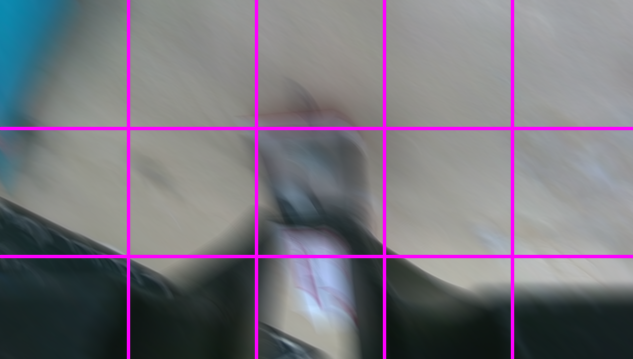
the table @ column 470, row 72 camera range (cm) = 12.6
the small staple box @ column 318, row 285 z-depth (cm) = 18.3
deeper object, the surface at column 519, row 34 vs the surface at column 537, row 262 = surface at column 537, row 262
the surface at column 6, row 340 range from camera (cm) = 3.0
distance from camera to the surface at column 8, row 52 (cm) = 10.4
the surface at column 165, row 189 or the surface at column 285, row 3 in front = surface at column 285, row 3
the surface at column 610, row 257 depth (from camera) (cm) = 17.2
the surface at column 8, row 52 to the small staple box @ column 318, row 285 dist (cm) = 15.0
